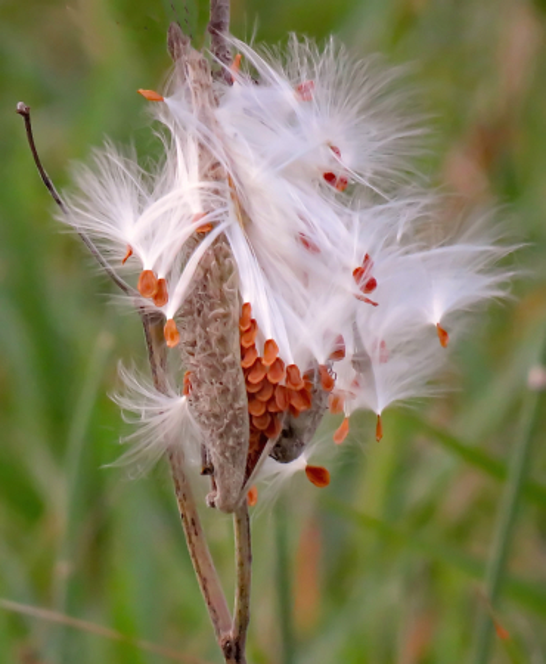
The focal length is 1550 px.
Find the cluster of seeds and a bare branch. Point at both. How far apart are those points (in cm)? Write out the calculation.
Cluster of seeds: at (267, 387), depth ~ 32.6 cm
Bare branch: at (62, 205), depth ~ 34.3 cm
Offset across the image ~ 6.0 cm
Depth offset = 34.3 - 32.6 = 1.7 cm
Total distance = sqrt(offset across the image**2 + depth offset**2) = sqrt(6.0**2 + 1.7**2) = 6.2 cm
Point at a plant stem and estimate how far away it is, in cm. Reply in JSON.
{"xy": [189, 500], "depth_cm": 33.6}
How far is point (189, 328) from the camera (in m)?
0.33
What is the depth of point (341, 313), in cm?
34.6
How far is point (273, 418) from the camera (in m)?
0.32
